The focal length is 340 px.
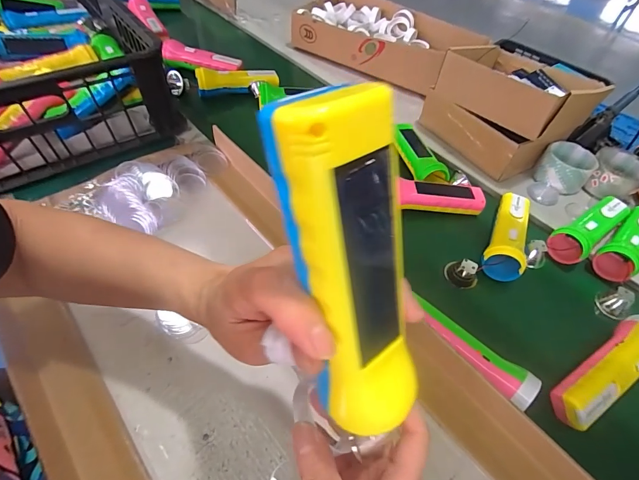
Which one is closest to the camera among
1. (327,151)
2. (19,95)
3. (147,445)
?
(327,151)

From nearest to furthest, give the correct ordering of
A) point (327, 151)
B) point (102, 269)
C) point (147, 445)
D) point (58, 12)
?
point (327, 151) < point (102, 269) < point (147, 445) < point (58, 12)

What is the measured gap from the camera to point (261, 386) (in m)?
0.354

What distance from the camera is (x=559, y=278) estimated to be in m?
0.471

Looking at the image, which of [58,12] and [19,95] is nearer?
[19,95]

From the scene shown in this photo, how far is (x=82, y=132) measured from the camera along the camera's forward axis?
51.9 cm

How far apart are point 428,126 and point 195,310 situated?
60.0cm

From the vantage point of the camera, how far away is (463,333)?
362 millimetres

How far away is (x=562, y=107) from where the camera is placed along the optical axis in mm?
469

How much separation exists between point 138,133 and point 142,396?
0.416 metres

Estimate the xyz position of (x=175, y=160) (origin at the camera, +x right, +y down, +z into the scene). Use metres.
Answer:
(-0.216, -0.119, 0.534)

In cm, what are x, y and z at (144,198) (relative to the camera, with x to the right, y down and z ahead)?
(-24.3, -5.6, 49.0)

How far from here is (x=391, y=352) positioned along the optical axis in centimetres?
15.9

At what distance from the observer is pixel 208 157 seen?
21.58 inches

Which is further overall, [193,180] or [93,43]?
[93,43]

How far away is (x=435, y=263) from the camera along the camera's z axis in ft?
1.530

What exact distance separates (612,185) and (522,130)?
186mm

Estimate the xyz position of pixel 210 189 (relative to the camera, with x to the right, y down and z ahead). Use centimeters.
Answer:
(-16.5, -7.5, 53.1)

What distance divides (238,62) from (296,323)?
28.79 inches

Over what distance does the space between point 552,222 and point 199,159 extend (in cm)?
56.1

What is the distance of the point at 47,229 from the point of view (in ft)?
0.886

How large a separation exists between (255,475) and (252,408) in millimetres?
57

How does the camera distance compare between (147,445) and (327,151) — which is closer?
(327,151)
